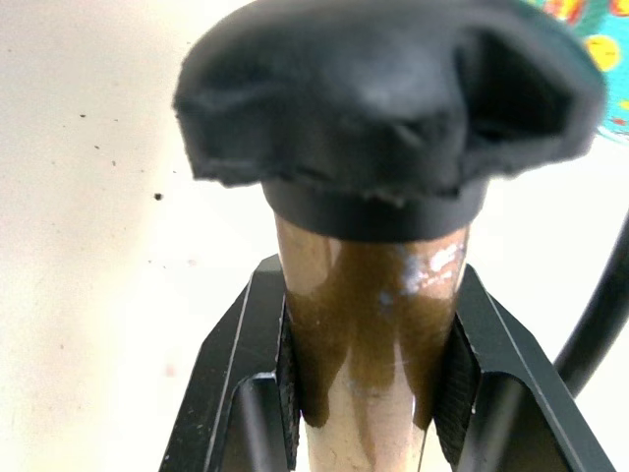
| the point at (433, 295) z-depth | 0.057 metres |
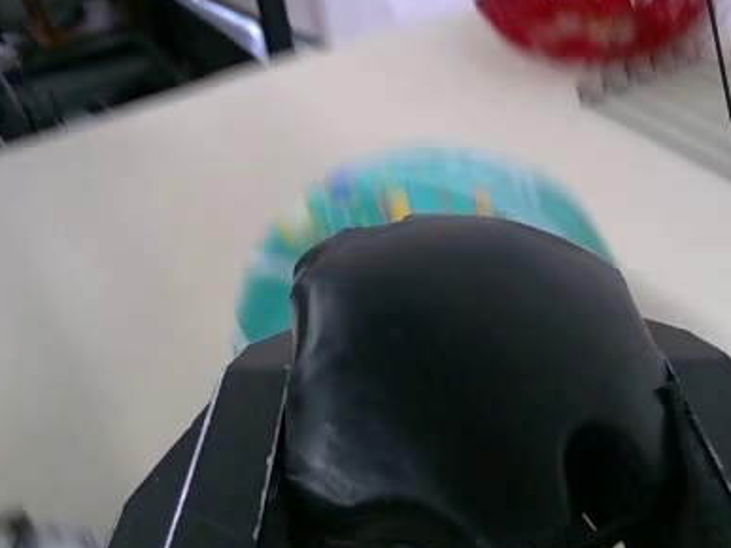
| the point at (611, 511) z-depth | 0.063 metres |
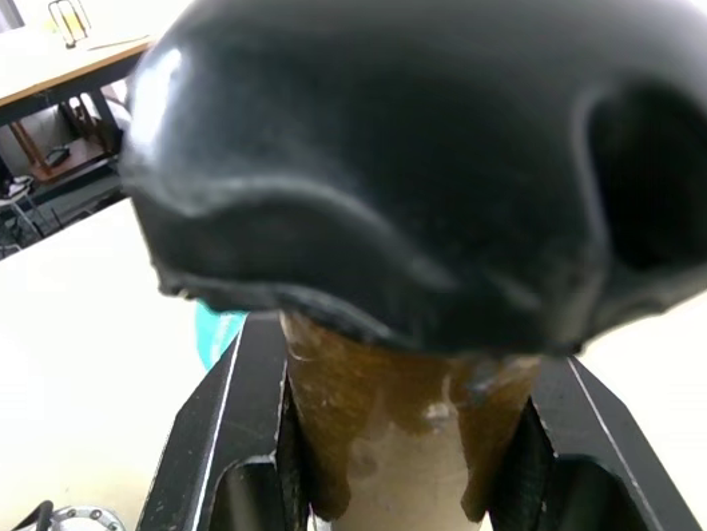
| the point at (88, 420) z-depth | 0.409 metres |
